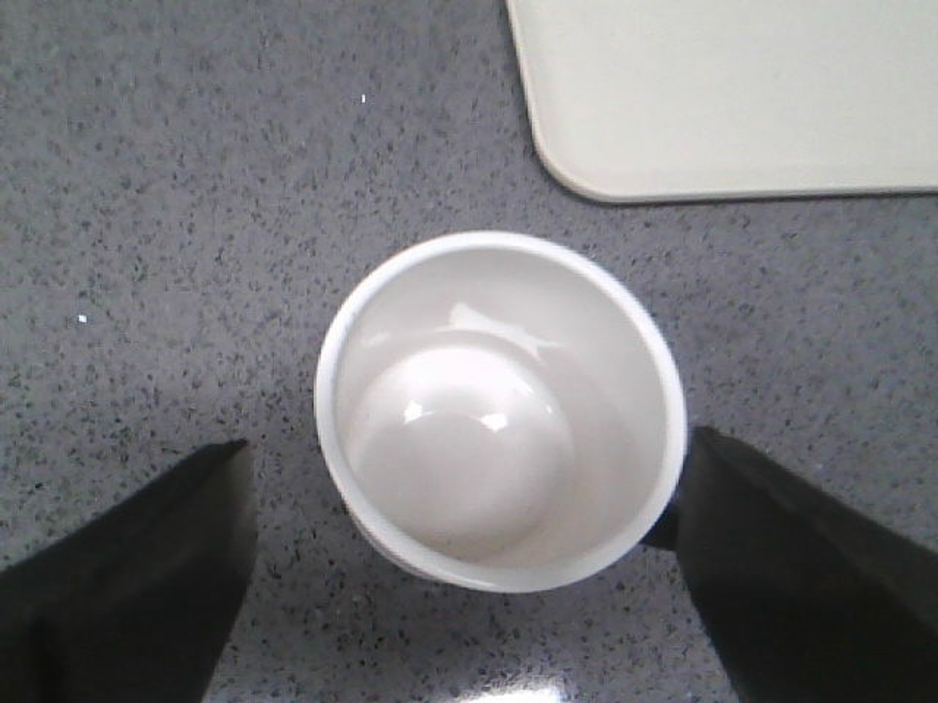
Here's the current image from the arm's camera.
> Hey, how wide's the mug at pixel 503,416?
Approx. 0.09 meters
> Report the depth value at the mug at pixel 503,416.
Approx. 0.27 meters
